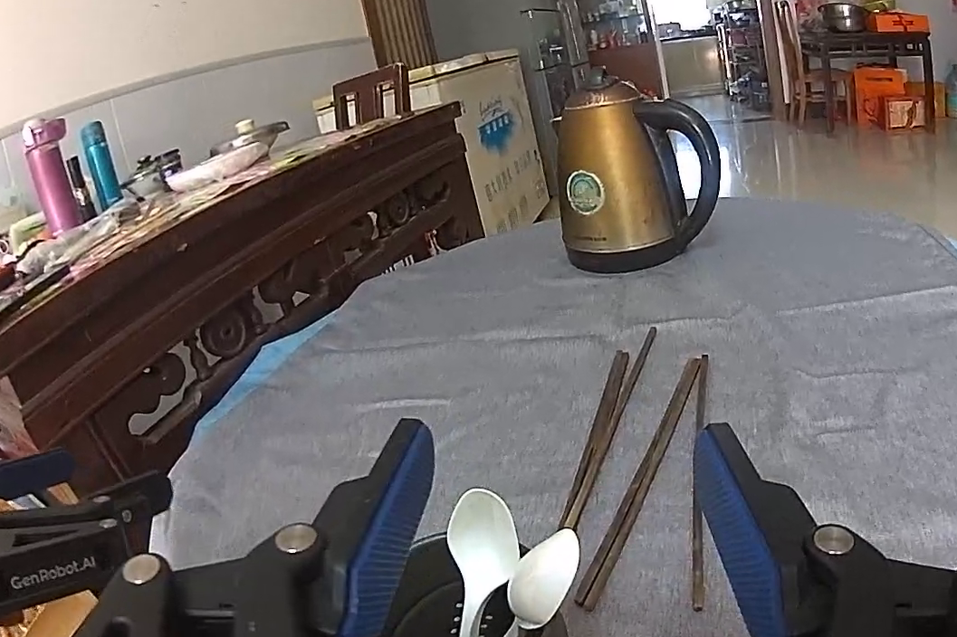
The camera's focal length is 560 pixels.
If the grey cloth at pixel (x=873, y=375) were pushed to the left in the image, would it end up nearer the photo's centre?
A: no
B: yes
=> B
If I add a logo on one half, which half makes it overlap the part of the carved dark sideboard at pixel (x=108, y=371), left or right?
A: right
B: left
=> B
